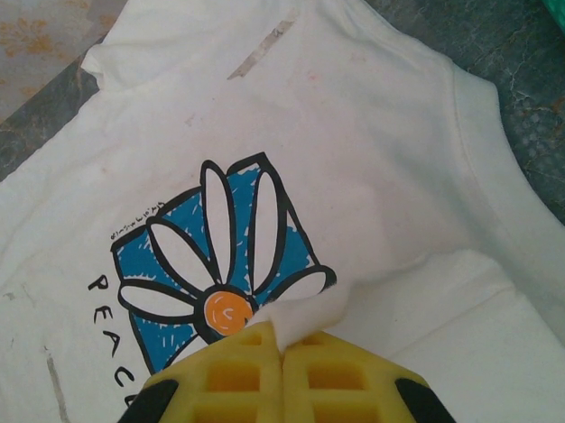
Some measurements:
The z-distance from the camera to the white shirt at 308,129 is 26.6 cm.
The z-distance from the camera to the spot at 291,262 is 26.9 cm.
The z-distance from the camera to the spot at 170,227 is 31.7 cm.
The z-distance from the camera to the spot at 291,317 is 8.8 cm.
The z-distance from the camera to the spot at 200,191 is 30.5 cm.
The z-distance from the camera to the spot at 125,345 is 33.6 cm.
